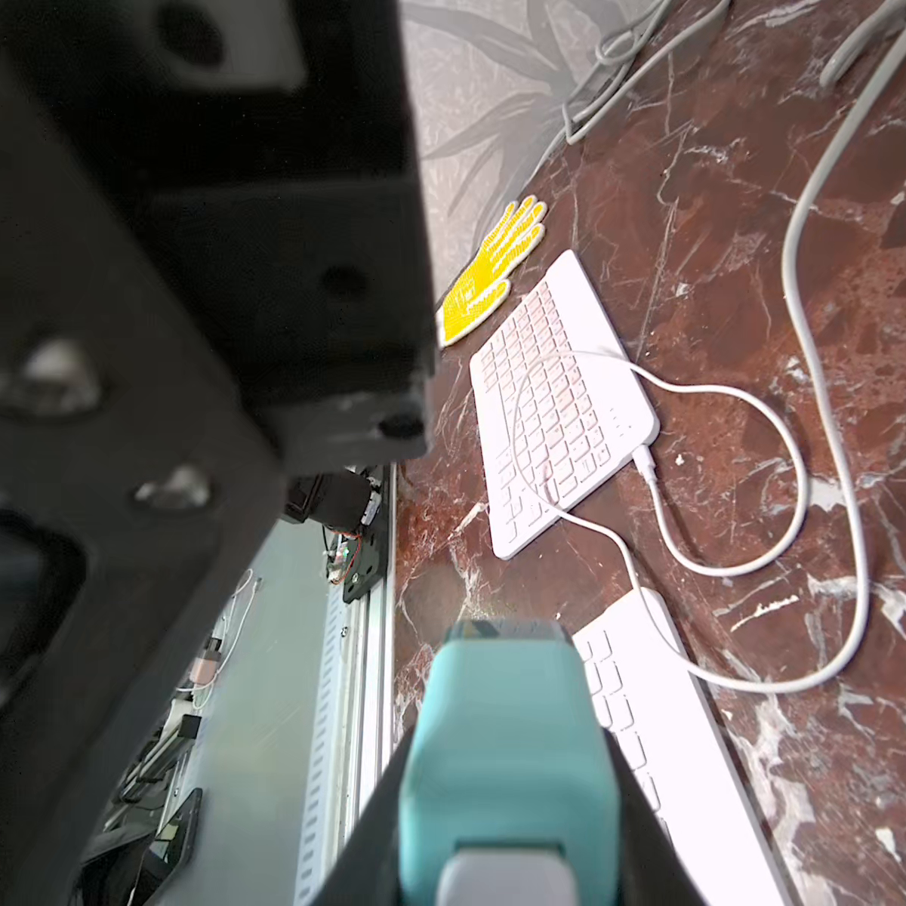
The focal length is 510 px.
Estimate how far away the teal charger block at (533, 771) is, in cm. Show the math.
True span ≈ 2.6 cm
Edge pixels: (405, 771), (614, 771)
Span in the image = 614 - 405 = 209 px
Depth = focal length · true span / span in the image = 510 · 2.6 / 209 = 6.3 cm
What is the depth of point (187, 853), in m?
0.594
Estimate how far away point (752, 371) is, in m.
0.278
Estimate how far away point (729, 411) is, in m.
0.279
